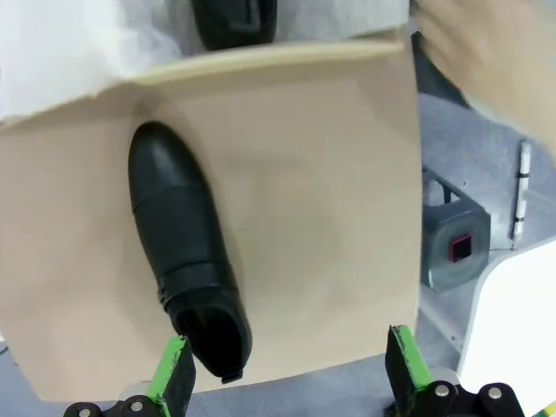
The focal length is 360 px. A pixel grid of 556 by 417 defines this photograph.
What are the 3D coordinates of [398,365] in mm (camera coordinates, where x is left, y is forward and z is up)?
(-42, 112, -53)

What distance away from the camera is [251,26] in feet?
0.866

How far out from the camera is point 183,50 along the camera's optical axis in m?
0.265

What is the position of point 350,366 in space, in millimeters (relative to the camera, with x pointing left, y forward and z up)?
(-368, 1668, -776)

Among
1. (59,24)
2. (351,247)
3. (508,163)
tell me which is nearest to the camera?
(59,24)

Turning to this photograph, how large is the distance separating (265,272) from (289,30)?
0.266 m

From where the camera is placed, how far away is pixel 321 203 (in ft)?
1.338

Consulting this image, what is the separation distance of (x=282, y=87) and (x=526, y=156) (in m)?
1.576

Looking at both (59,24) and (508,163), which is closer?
(59,24)

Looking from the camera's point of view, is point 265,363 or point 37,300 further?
point 265,363

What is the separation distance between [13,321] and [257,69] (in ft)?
1.481

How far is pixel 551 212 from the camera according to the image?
158.4 centimetres

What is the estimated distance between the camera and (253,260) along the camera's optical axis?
414mm

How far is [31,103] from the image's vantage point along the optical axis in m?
0.258

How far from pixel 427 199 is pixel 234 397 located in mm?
1281

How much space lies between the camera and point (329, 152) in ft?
1.285

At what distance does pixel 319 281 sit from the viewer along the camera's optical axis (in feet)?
1.438

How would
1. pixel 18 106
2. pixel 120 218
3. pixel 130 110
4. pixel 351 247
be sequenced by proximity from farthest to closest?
pixel 351 247, pixel 120 218, pixel 130 110, pixel 18 106

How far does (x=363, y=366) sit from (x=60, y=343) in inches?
62.54

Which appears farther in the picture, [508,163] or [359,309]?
[508,163]

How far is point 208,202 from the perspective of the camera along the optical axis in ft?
1.130

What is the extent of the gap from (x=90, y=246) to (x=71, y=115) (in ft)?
0.493

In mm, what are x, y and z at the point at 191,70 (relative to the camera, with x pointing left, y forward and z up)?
(62, 248, 101)
